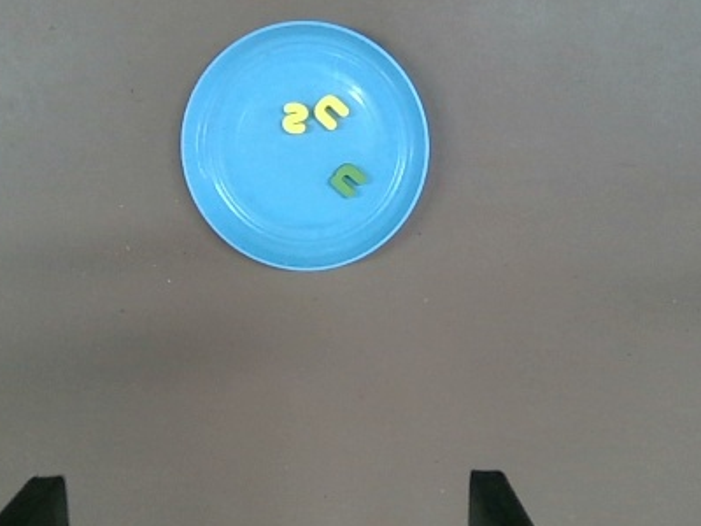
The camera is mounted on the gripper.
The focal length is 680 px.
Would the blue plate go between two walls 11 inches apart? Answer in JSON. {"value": true}
